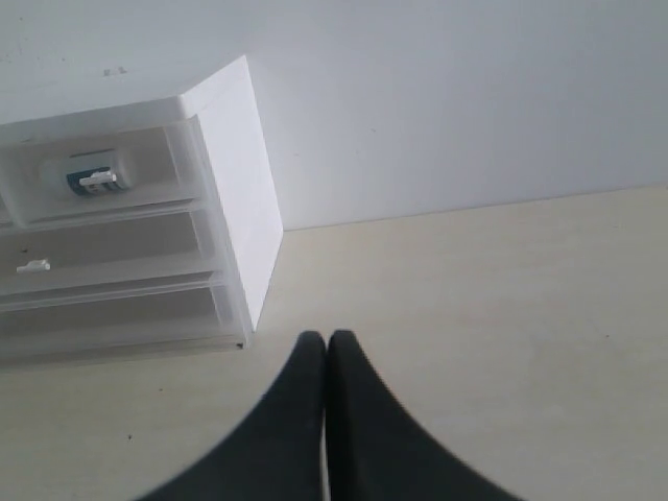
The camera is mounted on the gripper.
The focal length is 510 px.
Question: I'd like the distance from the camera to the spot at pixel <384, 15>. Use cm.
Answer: 57.5 cm

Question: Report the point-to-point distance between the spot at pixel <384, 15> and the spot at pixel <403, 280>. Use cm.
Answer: 29.4 cm

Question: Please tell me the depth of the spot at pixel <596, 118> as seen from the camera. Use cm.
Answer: 61.2 cm

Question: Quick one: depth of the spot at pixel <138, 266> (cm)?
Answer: 47.2 cm

